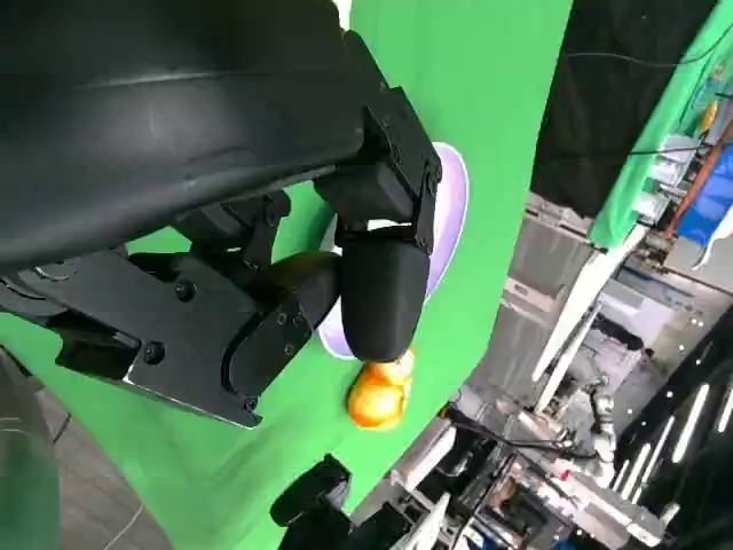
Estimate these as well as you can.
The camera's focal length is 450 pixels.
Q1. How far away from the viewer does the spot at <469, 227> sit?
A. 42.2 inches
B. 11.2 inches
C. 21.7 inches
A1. C

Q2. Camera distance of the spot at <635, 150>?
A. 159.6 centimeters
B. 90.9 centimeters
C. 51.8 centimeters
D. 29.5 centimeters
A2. B

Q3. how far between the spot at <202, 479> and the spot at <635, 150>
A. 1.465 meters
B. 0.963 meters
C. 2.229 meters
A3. B

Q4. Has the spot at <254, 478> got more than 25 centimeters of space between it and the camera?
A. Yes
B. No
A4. A

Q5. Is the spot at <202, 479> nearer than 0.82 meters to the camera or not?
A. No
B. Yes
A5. B

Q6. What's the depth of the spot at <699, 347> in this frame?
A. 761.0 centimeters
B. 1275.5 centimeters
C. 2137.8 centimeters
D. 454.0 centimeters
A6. D

